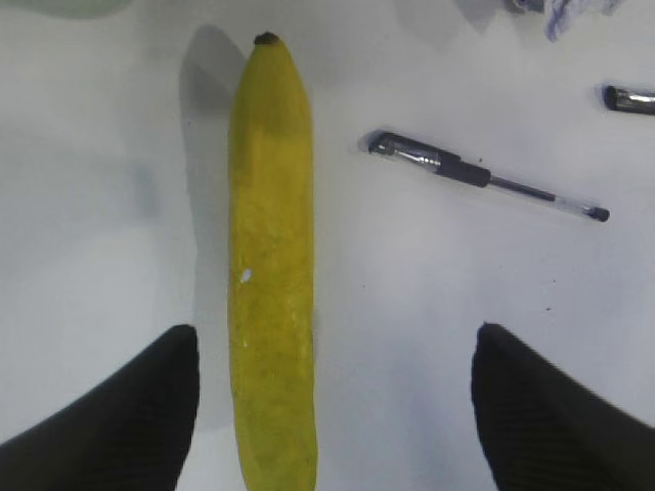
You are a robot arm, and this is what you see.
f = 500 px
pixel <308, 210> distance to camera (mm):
220
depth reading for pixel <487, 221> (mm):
280
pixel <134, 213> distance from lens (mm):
229
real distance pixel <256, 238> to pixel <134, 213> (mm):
60
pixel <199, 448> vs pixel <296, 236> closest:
pixel <296, 236>
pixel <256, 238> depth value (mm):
213
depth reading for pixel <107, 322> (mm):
232
